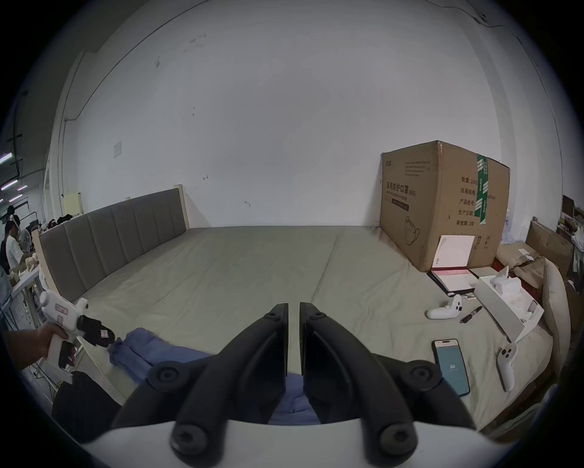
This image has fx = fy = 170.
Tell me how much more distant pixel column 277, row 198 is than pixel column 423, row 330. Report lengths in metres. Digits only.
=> 0.834
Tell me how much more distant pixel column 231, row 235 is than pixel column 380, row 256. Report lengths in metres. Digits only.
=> 0.360
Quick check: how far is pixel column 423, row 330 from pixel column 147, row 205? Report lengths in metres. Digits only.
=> 1.468
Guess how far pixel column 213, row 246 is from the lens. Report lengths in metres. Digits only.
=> 0.909
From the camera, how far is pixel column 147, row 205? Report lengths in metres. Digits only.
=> 0.868
